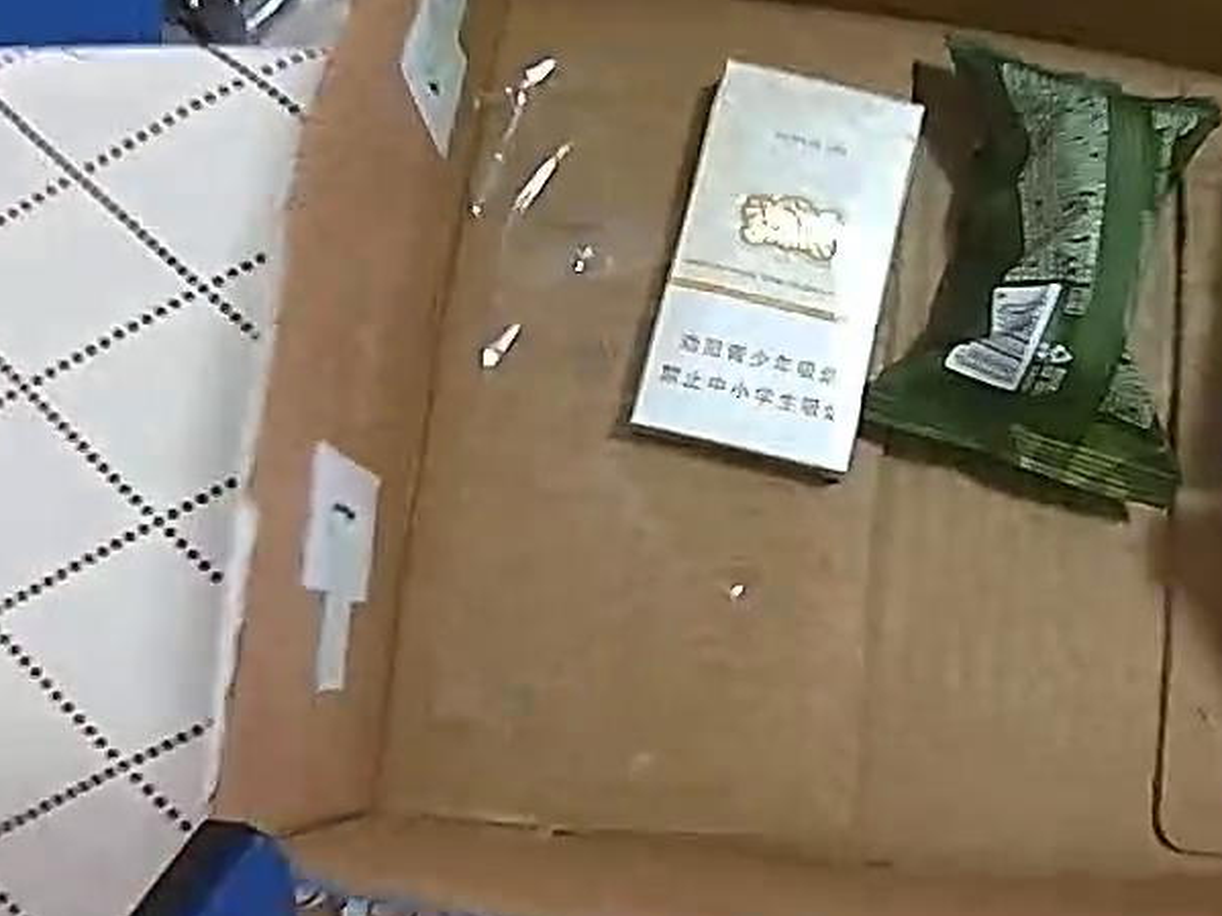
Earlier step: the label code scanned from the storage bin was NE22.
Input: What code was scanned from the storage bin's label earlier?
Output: NE22
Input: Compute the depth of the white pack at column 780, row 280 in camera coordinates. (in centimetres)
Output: 30.8
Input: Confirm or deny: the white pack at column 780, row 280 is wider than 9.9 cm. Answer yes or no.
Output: No
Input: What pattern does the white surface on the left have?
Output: Crisscrossing dotted black lines
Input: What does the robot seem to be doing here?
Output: It seems to be picking up or placing small packaged items in a cardboard box.
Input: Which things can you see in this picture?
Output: An open cardboard box holding a white pack and a green packet, a white surface with dotted lines, and some blue parts at the left edge.
